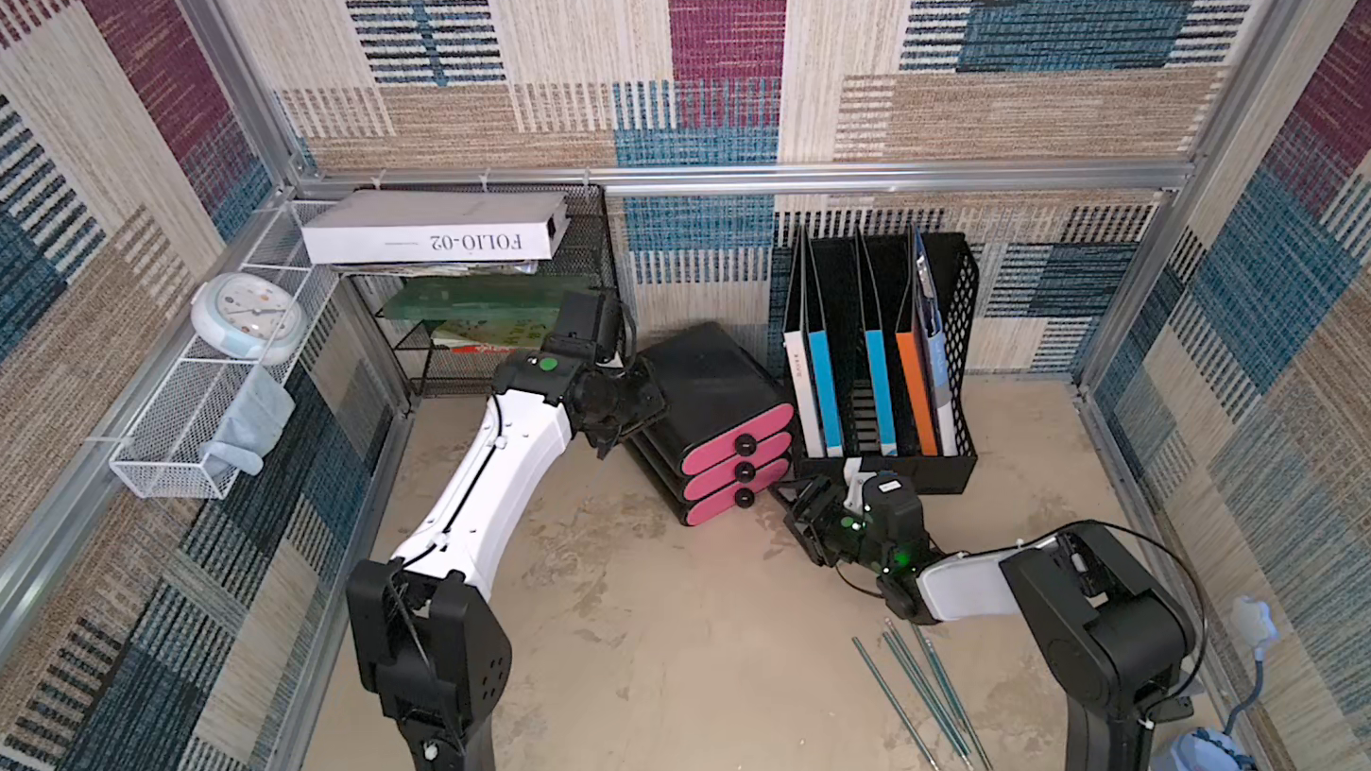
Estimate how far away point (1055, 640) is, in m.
0.552
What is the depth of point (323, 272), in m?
0.811
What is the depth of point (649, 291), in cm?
113.1
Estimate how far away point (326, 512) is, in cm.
104.1
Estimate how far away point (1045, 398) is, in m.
1.217
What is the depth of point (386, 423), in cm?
123.9
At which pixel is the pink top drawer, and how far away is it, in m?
(738, 441), 0.947 m
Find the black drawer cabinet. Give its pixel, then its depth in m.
(712, 421), 0.946 m
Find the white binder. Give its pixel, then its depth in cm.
(800, 369), 90.4 cm
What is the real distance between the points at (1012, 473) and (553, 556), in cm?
71.0
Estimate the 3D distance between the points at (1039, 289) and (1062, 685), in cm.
76.0
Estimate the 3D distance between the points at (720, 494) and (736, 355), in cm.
20.0
